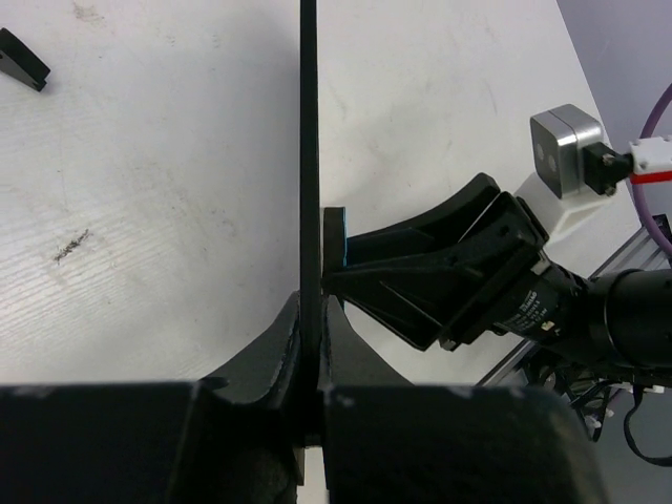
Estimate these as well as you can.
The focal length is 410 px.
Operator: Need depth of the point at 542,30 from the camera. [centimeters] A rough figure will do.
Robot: Somewhere near 57 cm.
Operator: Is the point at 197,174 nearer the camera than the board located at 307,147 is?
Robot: no
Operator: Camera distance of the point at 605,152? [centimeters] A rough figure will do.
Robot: I'd estimate 21 cm.
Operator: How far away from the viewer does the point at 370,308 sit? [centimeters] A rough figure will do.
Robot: About 27 cm from the camera.
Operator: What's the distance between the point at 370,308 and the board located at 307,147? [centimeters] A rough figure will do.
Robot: Straight line: 16 cm.
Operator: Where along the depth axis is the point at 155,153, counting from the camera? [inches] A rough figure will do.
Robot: 12 in or so.
